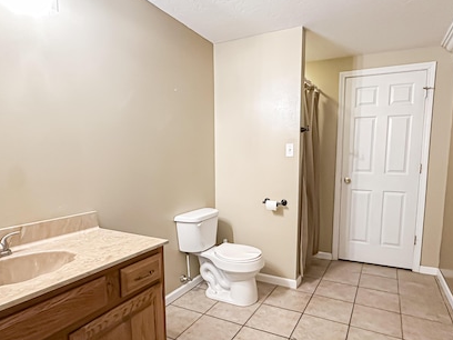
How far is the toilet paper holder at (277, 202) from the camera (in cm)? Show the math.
Opposite edges: (262, 201), (287, 203)
Actual size ≈ 22.1 cm
Apparent size = sqrt((287 - 262)^2 + (203 - 201)^2) = 25 px
Focal length ≈ 280 px
Distance from the camera = focal length * actual size / apparent size = 280 * 22.1 / 25 = 247.5 cm
